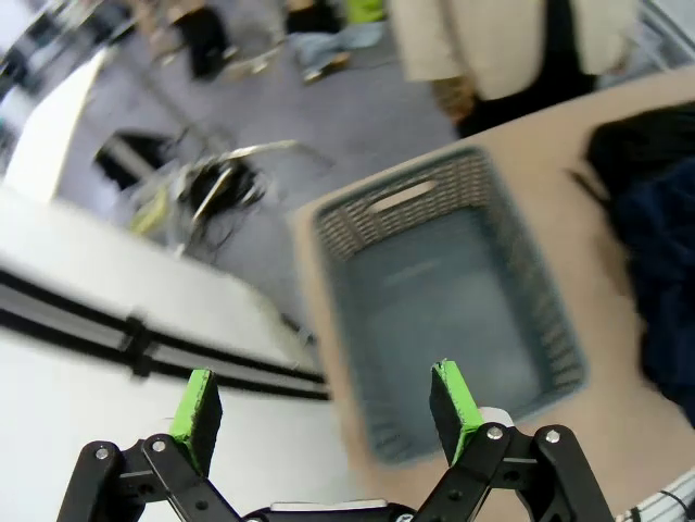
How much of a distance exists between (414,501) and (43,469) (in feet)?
1.555

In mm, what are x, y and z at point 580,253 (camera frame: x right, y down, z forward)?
(311, -14, 464)

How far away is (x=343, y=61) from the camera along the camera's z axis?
203.5 centimetres

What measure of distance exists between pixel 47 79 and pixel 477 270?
592.0 cm

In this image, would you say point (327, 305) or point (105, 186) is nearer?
point (327, 305)

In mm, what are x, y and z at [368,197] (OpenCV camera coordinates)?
(25, -80, 468)

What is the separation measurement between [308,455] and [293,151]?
1444mm

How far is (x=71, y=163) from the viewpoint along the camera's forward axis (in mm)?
2728

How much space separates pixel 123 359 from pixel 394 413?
32.1 centimetres

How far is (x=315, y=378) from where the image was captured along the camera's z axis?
28.14 inches

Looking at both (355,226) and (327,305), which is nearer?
(355,226)

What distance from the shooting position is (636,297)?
0.407m

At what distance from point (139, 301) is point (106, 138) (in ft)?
4.379

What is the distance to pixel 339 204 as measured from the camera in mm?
469

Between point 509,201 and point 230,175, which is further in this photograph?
point 230,175

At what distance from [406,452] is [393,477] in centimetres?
6.7

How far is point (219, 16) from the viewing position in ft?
7.332

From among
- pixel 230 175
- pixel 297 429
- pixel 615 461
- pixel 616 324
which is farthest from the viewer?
pixel 230 175

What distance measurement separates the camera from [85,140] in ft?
9.113

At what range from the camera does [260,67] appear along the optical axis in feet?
7.461

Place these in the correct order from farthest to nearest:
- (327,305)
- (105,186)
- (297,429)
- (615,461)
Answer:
1. (105,186)
2. (297,429)
3. (327,305)
4. (615,461)

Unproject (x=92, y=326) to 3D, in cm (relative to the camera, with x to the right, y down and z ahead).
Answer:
(-22.7, 5.6, 29.6)

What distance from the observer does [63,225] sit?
91.0 cm
